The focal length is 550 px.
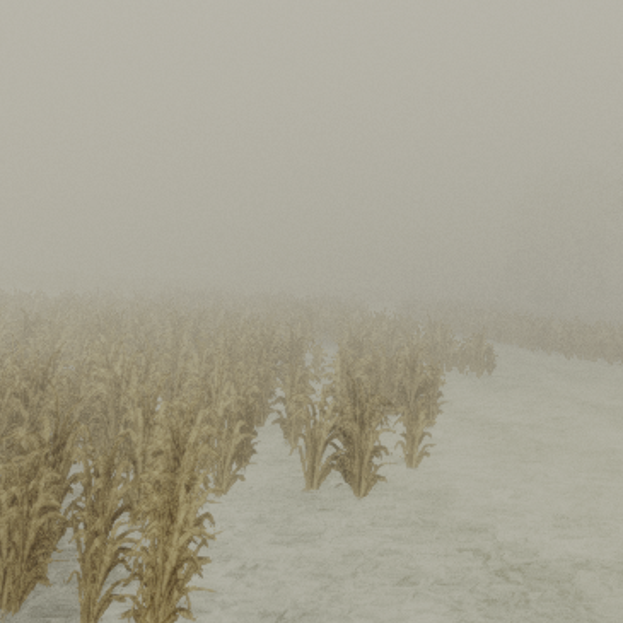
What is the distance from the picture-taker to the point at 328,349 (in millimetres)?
26022

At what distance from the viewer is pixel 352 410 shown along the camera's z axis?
9.24 m

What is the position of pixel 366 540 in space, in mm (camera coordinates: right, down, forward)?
(832, 3177, 8272)

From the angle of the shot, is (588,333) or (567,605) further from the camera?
(588,333)

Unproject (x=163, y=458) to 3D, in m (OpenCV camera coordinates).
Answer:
(-1.75, 1.71, 7.14)

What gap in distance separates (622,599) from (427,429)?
6.63 meters

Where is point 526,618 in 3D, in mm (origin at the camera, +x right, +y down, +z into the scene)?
(2515, 3474, 6651)

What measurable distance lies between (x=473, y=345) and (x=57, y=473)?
17644 mm

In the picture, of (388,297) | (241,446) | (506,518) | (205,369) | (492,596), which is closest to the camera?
(492,596)

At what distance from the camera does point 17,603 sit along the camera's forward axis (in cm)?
619

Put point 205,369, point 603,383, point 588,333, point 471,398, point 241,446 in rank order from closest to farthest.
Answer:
point 241,446, point 205,369, point 471,398, point 603,383, point 588,333

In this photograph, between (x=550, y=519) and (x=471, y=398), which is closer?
(x=550, y=519)

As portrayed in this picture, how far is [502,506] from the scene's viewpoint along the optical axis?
31.7 ft

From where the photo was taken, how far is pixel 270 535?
27.1 ft

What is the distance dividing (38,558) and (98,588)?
47.6 inches

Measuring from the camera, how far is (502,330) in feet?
103

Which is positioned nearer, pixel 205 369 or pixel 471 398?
pixel 205 369

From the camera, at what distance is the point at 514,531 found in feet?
28.8

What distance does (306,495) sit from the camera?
954 centimetres

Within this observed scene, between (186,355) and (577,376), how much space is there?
16.4 metres

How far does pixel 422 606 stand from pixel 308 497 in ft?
10.1

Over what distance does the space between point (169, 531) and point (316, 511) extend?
3.90m
